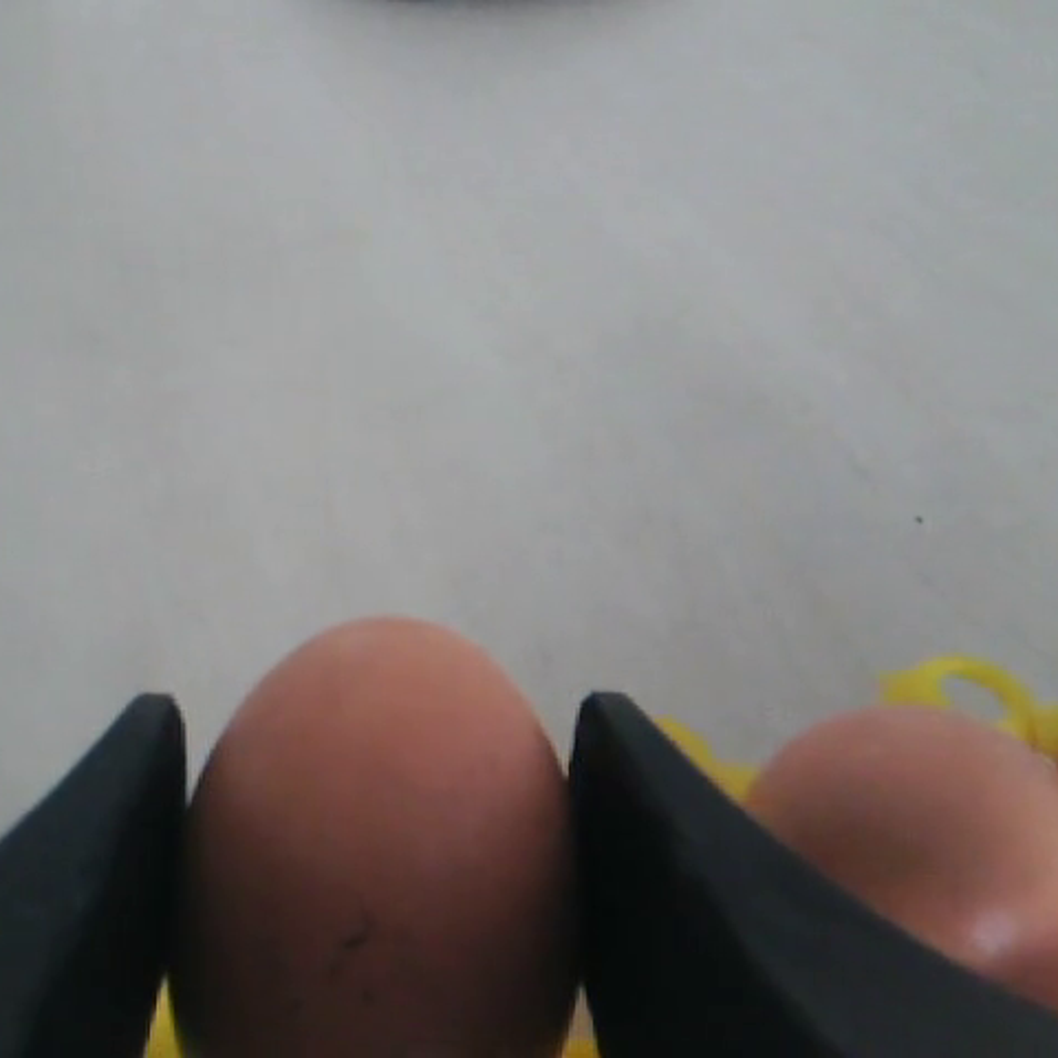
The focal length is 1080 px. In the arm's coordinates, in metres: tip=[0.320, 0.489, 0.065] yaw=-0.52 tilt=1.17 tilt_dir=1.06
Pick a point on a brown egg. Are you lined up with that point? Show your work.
Brown egg: at (378, 909)
Going straight down, the gripper lands at: (381, 772)
Gap right in the image ≈ 0.000 m
Gap up in the image ≈ -0.024 m
Image right, in the arm's axes = (cos(yaw), sin(yaw)) = (cos(-0.52), sin(-0.52)) = (0.868, -0.497)
Image up, in the arm's axes = (-sin(yaw), cos(yaw)) = (0.497, 0.868)
Move = gap right · image right + gap up · image up = 0.000 · (0.868, -0.497) + (-0.024) · (0.497, 0.868) = (-0.012, -0.021) m
Target = tip + move = (0.320, 0.489) + (-0.012, -0.021) = (0.308, 0.468) m
Distance to move = √((-0.012)² + (-0.021)²) = 0.024 m
Lined up (within 0.02 m)? 0.024 ≥ 0.02, so no
